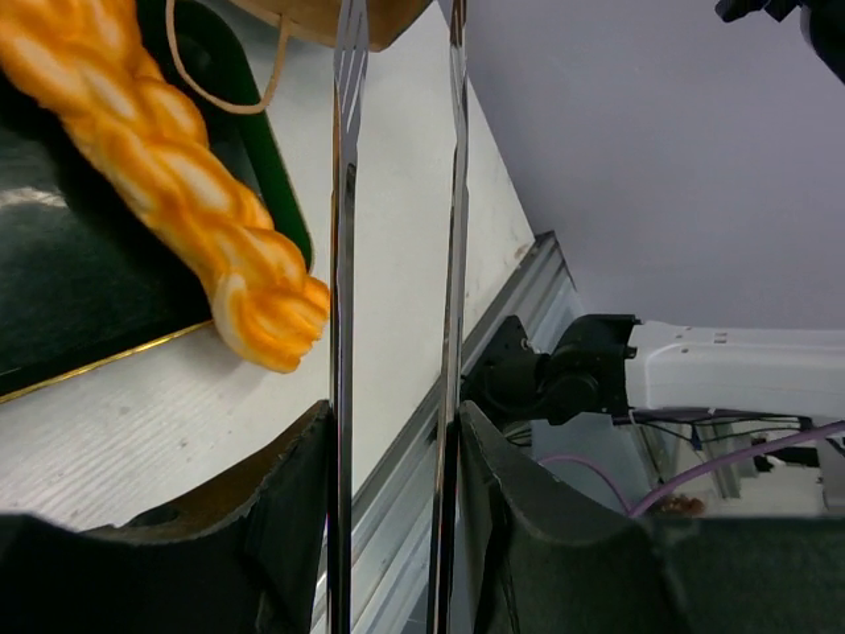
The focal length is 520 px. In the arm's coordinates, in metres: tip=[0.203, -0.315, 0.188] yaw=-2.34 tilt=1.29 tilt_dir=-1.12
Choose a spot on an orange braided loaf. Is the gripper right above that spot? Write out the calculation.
Orange braided loaf: at (71, 53)
Going straight down, the gripper lands at: (135, 433)
Offset right in the picture ≈ -0.067 m
Offset up in the picture ≈ 0.165 m
Picture right, in the arm's axes = (cos(yaw), sin(yaw)) = (cos(-2.34), sin(-2.34)) = (-0.696, -0.718)
Picture up, in the arm's axes = (-sin(yaw), cos(yaw)) = (0.718, -0.696)
Move = offset right × picture right + offset up × picture up = -0.067 × (-0.696, -0.718) + 0.165 × (0.718, -0.696) = (0.165, -0.067) m
Goal = tip + move = (0.203, -0.315) + (0.165, -0.067) = (0.368, -0.382) m
Length of the move = √(0.165² + (-0.067)²) = 0.178 m
Lined up (within 0.02 m)? 0.178 ≥ 0.02, so no
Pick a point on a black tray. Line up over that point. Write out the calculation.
Black tray: at (95, 291)
Going straight down, the gripper lands at: (135, 433)
Offset right in the picture ≈ -0.031 m
Offset up in the picture ≈ 0.068 m
Picture right, in the arm's axes = (cos(yaw), sin(yaw)) = (cos(-2.34), sin(-2.34)) = (-0.696, -0.718)
Picture up, in the arm's axes = (-sin(yaw), cos(yaw)) = (0.718, -0.696)
Move = offset right × picture right + offset up × picture up = -0.031 × (-0.696, -0.718) + 0.068 × (0.718, -0.696) = (0.070, -0.025) m
Goal = tip + move = (0.203, -0.315) + (0.070, -0.025) = (0.273, -0.340) m
Length of the move = √(0.070² + (-0.025)²) = 0.074 m
Lined up before the move (within 0.02 m)? 0.074 ≥ 0.02, so no
